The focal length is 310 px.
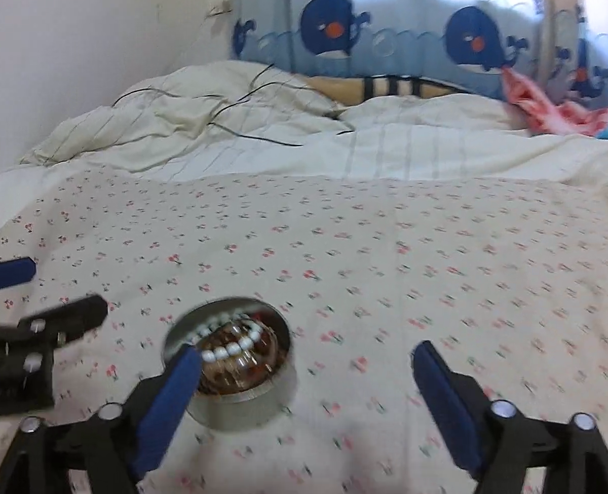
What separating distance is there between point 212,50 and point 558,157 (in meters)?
1.111

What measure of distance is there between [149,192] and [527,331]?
2.053ft

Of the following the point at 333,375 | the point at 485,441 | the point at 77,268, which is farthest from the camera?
the point at 77,268

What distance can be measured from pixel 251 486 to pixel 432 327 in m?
0.191

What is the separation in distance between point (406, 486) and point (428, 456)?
0.082ft

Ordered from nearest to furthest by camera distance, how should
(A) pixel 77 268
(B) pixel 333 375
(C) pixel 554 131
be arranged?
(B) pixel 333 375
(A) pixel 77 268
(C) pixel 554 131

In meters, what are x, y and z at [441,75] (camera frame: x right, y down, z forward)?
(0.440, -0.566, 0.834)

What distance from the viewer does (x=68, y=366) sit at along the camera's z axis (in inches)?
9.14

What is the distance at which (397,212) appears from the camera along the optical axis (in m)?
0.398

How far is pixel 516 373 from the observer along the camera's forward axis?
0.189 meters

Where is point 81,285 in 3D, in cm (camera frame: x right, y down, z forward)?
(-27.5, 4.2, 31.3)

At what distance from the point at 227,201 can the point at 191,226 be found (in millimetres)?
87

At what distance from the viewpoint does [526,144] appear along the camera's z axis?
1.704ft

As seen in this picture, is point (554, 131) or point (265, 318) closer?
point (265, 318)

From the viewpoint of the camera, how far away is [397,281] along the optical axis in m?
0.302

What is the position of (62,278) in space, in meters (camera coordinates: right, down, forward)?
(-0.334, 0.037, 0.334)

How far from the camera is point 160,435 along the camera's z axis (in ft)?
0.215

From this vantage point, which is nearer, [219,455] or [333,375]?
[219,455]

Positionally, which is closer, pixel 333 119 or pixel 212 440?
pixel 212 440

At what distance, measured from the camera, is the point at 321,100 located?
33.55 inches

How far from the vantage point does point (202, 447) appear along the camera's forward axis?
0.581 feet

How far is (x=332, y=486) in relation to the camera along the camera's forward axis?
5.97 inches

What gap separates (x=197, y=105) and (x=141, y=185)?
1.021 ft
